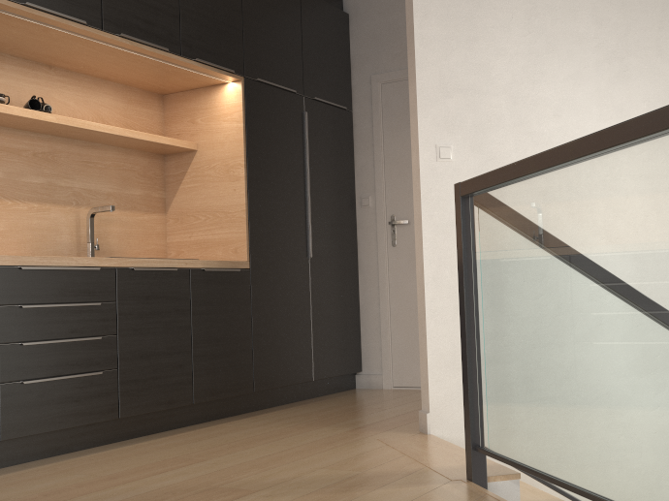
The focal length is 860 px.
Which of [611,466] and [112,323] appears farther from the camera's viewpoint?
[112,323]

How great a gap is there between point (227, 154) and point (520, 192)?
275 cm

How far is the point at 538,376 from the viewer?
2.39 meters

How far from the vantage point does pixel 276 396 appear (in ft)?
16.7

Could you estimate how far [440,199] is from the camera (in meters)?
3.90

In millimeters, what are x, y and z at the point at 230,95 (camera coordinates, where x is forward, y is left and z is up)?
(4949, 591, 885)

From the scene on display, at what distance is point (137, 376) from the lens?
13.4 ft

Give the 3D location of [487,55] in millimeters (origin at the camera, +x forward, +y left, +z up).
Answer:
(3991, -716, 913)

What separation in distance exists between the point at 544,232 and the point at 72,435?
2.43 metres

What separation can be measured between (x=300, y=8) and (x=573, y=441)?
3929 mm

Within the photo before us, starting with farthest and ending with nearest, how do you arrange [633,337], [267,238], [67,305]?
[267,238] → [67,305] → [633,337]

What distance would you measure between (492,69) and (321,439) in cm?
188

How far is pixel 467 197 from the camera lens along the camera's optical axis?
288cm

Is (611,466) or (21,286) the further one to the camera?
(21,286)

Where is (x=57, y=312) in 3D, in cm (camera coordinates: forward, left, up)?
(373, 117, -26)

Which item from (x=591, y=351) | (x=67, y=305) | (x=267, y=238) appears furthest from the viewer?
(x=267, y=238)

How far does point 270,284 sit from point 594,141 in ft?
10.5

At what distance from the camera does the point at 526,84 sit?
159 inches

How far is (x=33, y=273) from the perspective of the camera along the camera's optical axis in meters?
3.64

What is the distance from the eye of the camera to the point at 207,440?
396cm

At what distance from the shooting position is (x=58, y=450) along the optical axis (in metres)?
3.75

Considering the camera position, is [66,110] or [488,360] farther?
[66,110]

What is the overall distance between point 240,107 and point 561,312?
10.0 ft
